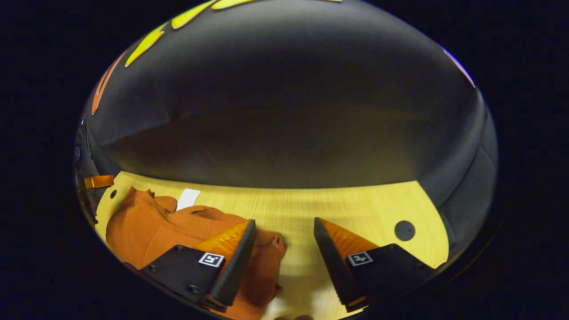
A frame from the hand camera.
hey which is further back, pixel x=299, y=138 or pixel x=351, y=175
pixel x=351, y=175
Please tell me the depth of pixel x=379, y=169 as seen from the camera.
23.0 cm
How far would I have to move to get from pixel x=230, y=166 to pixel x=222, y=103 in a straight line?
12.7 cm
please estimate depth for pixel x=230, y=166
23.1 cm
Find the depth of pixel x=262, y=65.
10.7 cm
